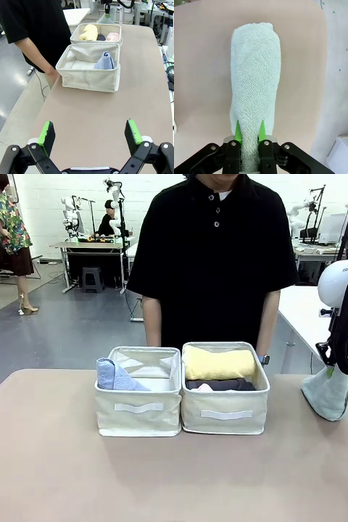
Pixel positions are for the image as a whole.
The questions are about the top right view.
<question>Find the distance between the towel located at 255,72 and the surface at 229,164.</question>
<answer>10.2 cm</answer>
<question>Please compare the surface at 344,121 and the towel located at 255,72 and say which is nearer to the camera.</question>
<answer>the towel located at 255,72</answer>
<question>Who is nearer to the camera, the surface at 211,4 or the surface at 321,43?</question>
<answer>the surface at 211,4</answer>
<question>is the camera less than 20 cm away from the surface at 305,79
Reply YES or NO.</question>
<answer>NO</answer>
